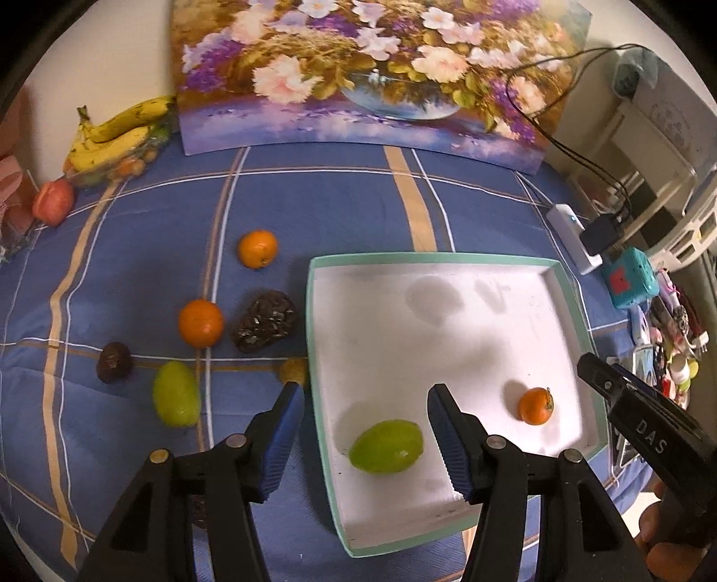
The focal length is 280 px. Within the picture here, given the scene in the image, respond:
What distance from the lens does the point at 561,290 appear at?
10.54 inches

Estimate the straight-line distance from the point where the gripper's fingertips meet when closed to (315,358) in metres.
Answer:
0.07

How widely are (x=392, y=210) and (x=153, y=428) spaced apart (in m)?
0.31

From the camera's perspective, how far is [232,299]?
0.22 metres

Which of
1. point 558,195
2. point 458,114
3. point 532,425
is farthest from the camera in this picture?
point 558,195

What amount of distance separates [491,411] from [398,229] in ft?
0.65

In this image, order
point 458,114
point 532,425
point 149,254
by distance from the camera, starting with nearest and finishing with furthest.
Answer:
point 532,425, point 149,254, point 458,114

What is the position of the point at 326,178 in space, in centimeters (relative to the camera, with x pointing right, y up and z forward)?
(-4.2, 15.8, 28.9)

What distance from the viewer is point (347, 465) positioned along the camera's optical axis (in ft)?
0.60

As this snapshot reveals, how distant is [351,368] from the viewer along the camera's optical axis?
8.36 inches

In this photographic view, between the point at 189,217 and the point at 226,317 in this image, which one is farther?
the point at 189,217

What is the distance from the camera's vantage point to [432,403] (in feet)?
0.34

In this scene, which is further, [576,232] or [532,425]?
[576,232]

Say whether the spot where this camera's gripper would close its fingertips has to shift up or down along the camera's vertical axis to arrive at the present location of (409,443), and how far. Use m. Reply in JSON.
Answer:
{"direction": "down", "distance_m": 0.049}

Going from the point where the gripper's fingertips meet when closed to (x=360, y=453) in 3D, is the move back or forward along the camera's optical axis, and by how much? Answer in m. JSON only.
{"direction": "forward", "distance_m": 0.037}

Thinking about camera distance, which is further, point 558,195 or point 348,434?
point 558,195

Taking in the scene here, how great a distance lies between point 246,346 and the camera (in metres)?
0.19

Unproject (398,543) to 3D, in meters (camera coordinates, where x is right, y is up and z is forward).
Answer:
(0.026, -0.163, 0.145)

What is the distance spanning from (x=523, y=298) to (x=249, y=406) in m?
0.29

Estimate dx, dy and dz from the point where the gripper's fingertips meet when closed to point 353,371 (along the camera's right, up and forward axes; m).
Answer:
(-0.007, -0.009, 0.081)

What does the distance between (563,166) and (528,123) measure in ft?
0.82

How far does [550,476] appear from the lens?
5.4 cm

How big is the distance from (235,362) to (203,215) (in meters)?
0.17

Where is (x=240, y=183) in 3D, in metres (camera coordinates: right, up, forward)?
(-0.141, 0.151, 0.270)

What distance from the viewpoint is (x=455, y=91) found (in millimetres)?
269

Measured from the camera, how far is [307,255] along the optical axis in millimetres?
245

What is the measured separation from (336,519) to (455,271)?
0.785 feet
